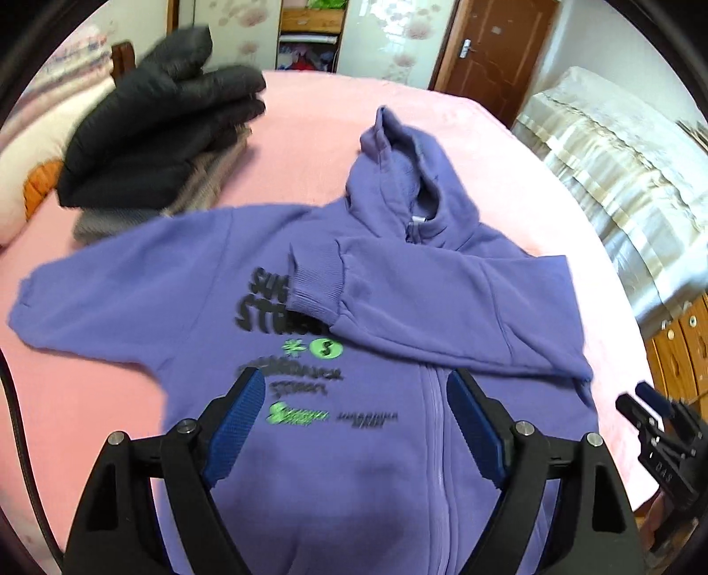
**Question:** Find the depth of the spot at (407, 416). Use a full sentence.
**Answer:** The scene depth at the spot at (407, 416) is 206 mm.

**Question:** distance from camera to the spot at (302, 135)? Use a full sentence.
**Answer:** Relative to the camera, the spot at (302, 135) sits at a depth of 500 mm.

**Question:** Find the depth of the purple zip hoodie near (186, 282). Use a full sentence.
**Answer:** The distance from the camera to the purple zip hoodie near (186, 282) is 242 mm.

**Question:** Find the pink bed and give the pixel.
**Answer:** (318, 115)

